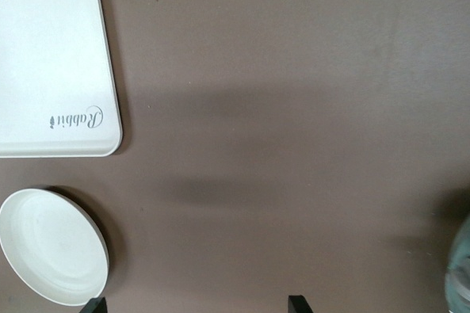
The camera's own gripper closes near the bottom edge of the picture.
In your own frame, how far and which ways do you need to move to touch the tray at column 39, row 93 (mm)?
220 mm left, 158 mm up, 253 mm forward

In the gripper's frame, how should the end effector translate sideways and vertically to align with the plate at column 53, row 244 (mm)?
247 mm left, 63 mm down

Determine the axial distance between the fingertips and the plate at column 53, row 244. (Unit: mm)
316 mm

